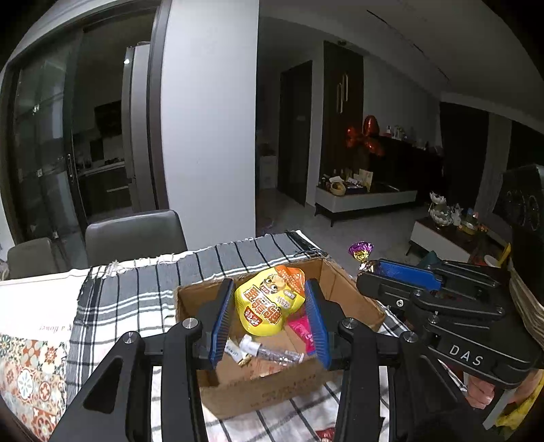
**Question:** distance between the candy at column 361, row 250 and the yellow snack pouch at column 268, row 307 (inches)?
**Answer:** approx 3.4 inches

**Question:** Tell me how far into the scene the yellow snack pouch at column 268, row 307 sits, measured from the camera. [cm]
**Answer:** Looks like 10.7 centimetres.

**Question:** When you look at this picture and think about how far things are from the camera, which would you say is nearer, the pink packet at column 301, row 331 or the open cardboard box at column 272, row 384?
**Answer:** The open cardboard box sits closer.

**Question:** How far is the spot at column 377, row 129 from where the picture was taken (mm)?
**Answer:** I'd say 2291 millimetres.

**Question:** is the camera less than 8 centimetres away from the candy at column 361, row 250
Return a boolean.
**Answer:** False

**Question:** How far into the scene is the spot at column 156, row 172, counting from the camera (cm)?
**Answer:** It's roughly 111.1 centimetres from the lens.

